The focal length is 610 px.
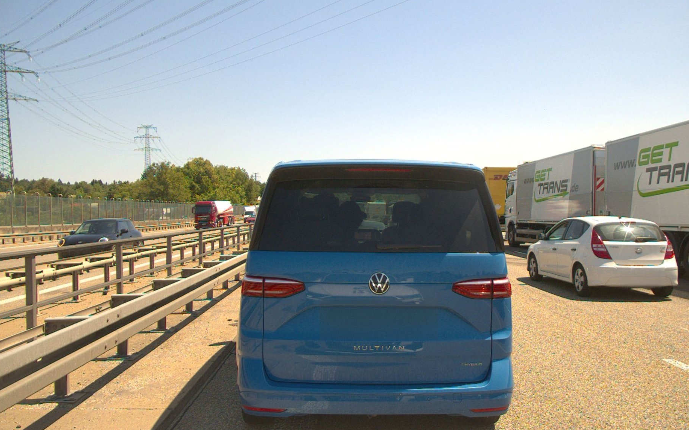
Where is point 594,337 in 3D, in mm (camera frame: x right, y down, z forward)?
(3157, 1469, 7614)

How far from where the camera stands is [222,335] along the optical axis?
7220mm

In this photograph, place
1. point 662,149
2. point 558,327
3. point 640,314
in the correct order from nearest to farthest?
point 558,327 < point 640,314 < point 662,149

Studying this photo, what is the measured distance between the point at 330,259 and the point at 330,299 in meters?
0.23

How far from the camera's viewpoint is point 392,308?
3809mm

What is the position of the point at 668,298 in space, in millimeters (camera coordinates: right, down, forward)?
(5946, 1466, 11048)

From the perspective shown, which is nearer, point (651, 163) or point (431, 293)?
point (431, 293)

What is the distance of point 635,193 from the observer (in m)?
16.7

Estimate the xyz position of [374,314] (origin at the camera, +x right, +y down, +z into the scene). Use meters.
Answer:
(0.19, 0.60, 3.85)

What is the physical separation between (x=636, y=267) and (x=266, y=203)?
9.14 metres

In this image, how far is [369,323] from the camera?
378 centimetres

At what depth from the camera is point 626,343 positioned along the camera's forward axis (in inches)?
285

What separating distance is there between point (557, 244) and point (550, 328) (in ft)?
16.7

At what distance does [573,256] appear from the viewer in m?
12.0

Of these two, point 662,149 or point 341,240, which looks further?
point 662,149

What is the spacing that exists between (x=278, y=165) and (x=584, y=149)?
59.9 ft

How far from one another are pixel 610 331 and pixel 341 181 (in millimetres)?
5668

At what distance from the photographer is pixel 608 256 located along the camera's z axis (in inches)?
434

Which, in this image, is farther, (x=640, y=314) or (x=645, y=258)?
(x=645, y=258)

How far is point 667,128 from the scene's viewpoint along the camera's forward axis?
1513 cm

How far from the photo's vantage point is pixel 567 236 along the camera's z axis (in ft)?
41.0

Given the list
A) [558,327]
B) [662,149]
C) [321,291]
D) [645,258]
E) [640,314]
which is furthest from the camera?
[662,149]

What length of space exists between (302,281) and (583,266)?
9188 mm
